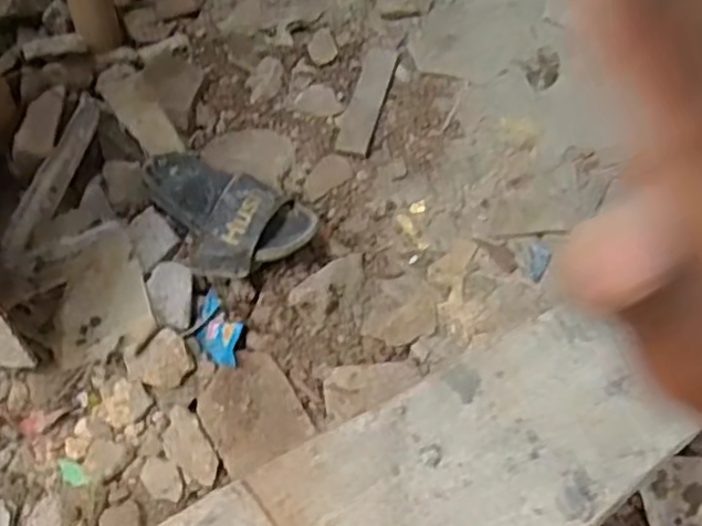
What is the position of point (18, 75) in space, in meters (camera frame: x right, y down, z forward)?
(-0.520, -0.293, 1.119)

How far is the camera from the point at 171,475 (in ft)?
2.615

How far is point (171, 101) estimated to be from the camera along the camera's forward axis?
1.028 meters

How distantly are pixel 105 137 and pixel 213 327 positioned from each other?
1.203 feet

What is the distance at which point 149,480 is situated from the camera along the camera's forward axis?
0.794 meters

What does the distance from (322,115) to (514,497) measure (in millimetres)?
657

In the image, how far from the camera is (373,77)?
3.477ft

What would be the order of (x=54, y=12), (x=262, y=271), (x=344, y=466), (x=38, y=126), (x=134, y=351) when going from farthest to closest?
(x=54, y=12), (x=38, y=126), (x=262, y=271), (x=134, y=351), (x=344, y=466)

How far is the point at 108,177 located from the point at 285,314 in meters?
0.334

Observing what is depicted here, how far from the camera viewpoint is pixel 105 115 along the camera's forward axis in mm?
1024

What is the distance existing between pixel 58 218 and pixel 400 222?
1.526 ft

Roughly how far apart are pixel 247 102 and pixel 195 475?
549 mm

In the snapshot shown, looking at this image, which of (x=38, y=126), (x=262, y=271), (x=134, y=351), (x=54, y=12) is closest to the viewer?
(x=134, y=351)

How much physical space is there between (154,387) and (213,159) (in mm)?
343

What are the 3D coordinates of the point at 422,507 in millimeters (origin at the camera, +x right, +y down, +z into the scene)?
(50, 169, 503)

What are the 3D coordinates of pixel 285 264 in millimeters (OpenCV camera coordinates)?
(-83, 2, 916)

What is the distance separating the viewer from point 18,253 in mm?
931

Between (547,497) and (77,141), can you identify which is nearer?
(547,497)

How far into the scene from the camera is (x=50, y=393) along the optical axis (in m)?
0.833

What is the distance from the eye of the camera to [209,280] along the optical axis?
913 mm

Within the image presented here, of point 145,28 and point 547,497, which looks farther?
point 145,28

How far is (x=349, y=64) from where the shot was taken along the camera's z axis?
1.086 m

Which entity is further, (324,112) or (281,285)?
(324,112)
